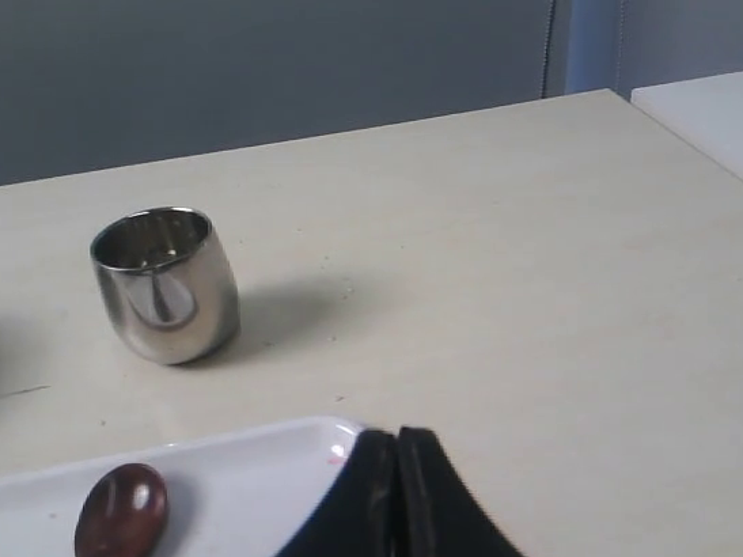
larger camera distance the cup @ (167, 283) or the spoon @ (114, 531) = The cup.
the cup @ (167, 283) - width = 7.0 cm.
